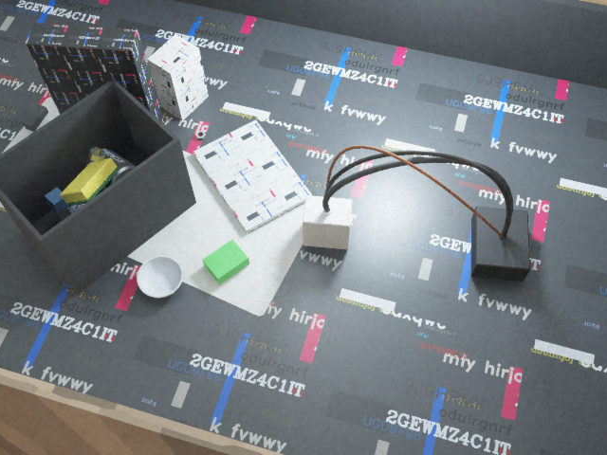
> How much distance separates the camera from the sponge at (89,182)?
About 135 centimeters from the camera.
> Give me the range from the camera to the surface at (186,175).
It's roughly 144 centimeters from the lens.
> the depth at the surface at (78,198)?
Depth: 136 centimeters.
> Please tell me the depth of the block at (226,262) as seen from the camera.
The camera is 144 centimeters from the block at (226,262).
